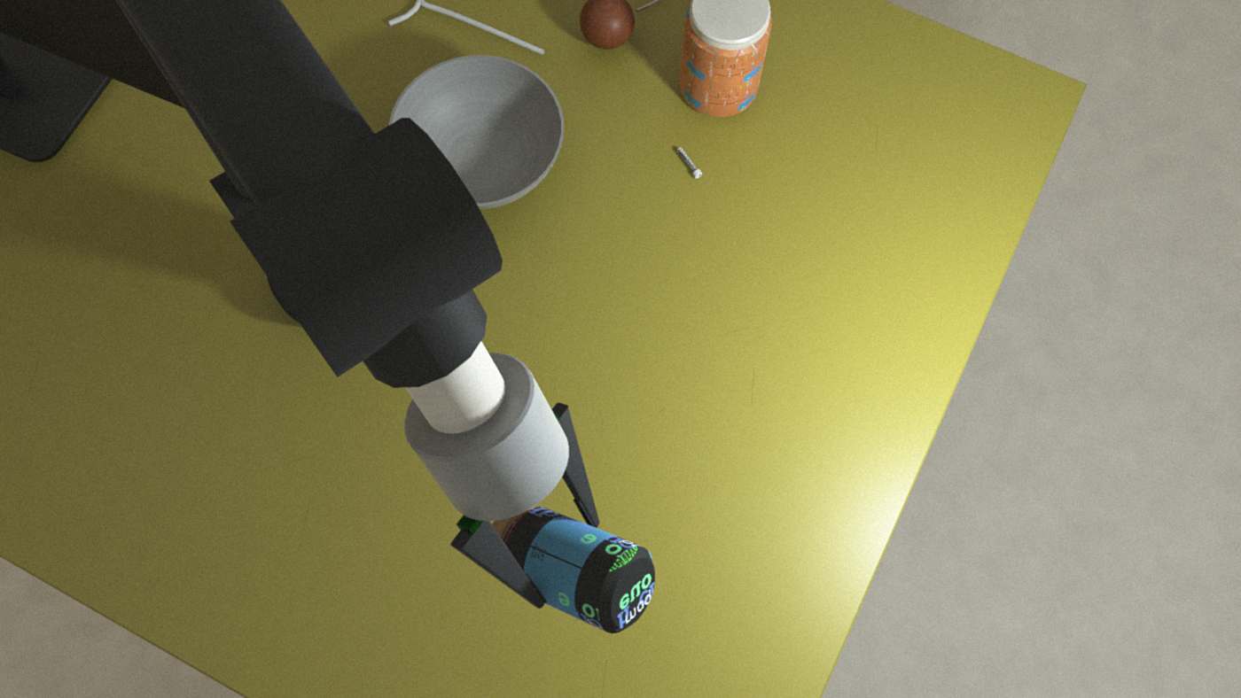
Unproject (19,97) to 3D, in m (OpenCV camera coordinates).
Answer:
(-0.669, -0.280, 1.246)

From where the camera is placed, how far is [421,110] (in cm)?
121.6

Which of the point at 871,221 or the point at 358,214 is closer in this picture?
the point at 358,214

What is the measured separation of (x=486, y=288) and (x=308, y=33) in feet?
1.277

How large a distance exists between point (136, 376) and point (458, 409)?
65.6cm

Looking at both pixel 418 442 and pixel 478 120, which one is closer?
pixel 418 442

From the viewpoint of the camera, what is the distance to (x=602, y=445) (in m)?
1.118

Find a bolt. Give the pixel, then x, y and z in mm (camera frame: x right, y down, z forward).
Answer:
[690, 165], at (77, -202, 1226)

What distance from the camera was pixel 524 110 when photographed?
1.231 m

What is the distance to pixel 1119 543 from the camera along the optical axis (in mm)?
1895

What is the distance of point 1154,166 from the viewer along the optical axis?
7.088 feet

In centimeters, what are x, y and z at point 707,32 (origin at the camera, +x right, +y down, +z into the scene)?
(8.8, -32.1, 113.3)

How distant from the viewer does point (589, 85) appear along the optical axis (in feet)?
4.167

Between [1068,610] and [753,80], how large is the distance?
3.742ft

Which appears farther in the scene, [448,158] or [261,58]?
[448,158]

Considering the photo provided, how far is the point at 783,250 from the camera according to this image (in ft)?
3.928

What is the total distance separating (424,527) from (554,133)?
1.431 ft

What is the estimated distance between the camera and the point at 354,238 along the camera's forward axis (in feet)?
1.714
